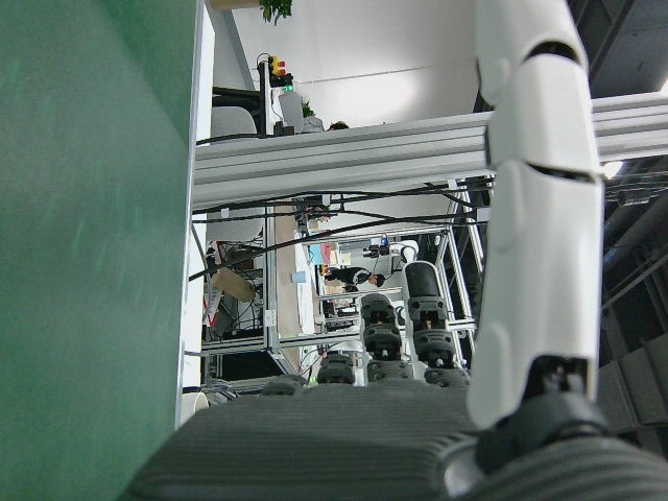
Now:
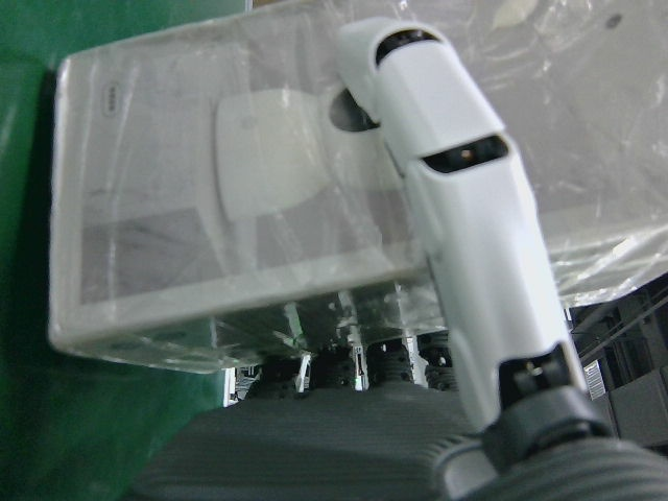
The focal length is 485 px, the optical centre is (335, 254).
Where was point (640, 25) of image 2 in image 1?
out of view
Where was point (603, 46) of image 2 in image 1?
out of view
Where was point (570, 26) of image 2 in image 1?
out of view
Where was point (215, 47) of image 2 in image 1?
out of view
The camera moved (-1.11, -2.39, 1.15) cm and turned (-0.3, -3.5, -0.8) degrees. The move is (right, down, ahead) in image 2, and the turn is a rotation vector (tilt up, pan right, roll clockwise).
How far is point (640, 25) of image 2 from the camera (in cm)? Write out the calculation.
In image 1: out of view, so can't triangulate
Depth by eye ≈ 10.7 cm
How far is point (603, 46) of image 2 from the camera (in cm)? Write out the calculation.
In image 1: out of view, so can't triangulate
Depth by eye ≈ 10.4 cm
